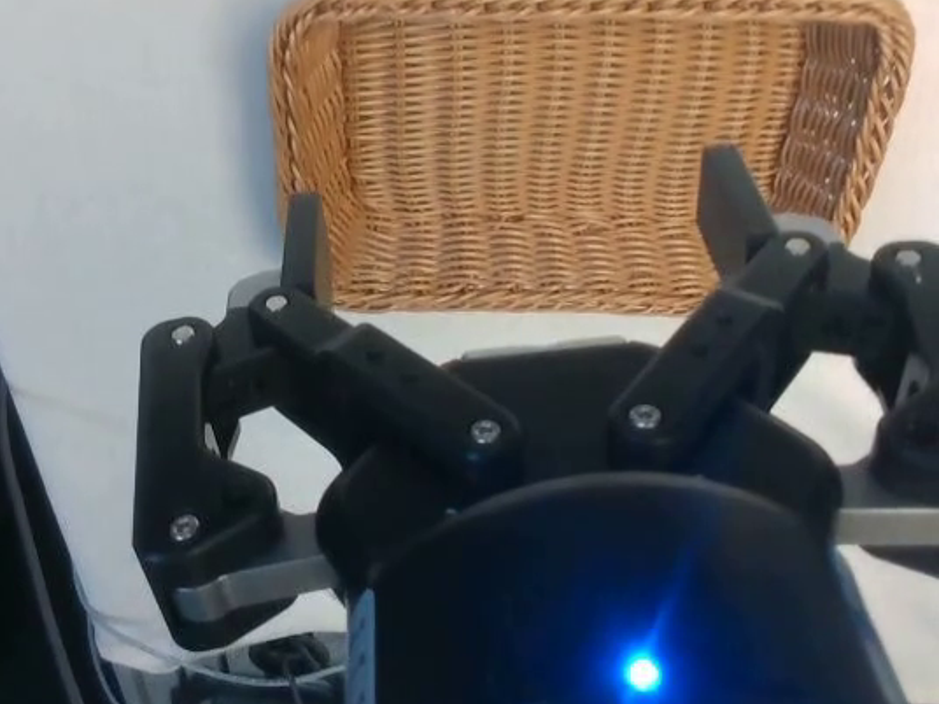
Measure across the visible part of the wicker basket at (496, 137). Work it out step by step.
True size ≈ 29.6 cm
Edge pixels: (277, 145), (883, 148)
Size in pixels = √((883 - 277)² + (148 - 145)²) = 606 px
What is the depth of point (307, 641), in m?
0.91
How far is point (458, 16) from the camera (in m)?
0.48
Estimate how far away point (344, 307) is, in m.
0.60
